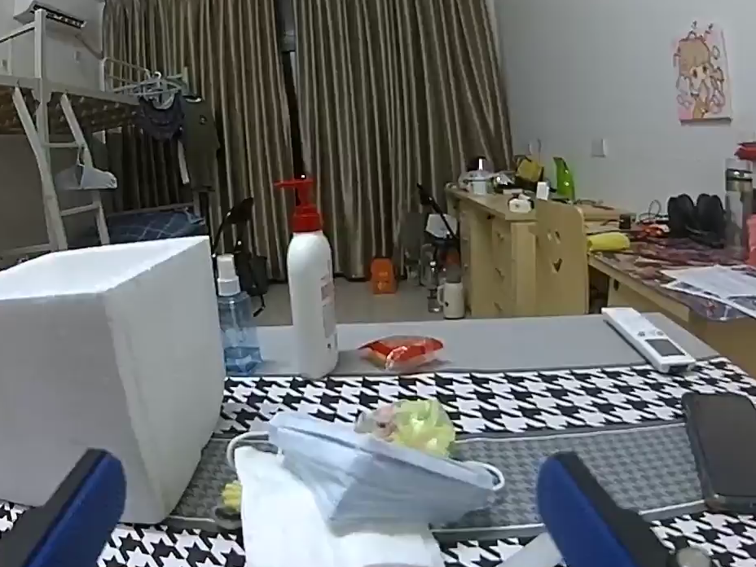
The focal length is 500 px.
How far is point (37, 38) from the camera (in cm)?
172.3
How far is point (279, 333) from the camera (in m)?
0.66
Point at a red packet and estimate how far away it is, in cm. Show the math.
Position in the image: (403, 350)
Edge pixels: (365, 355), (442, 348)
Size in pixels = √((442 − 365)² + (355 − 348)²) = 77 px
True size ≈ 8.4 cm
Distance from the camera = focal length × true size ÷ size in pixels = 500 × 8.4 ÷ 77 = 54.5 cm
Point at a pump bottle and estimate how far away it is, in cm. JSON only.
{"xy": [314, 293], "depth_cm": 48.8}
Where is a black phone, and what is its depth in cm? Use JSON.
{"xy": [737, 450], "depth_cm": 27.1}
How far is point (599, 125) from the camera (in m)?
1.99
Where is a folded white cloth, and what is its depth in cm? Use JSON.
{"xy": [322, 547], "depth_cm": 23.2}
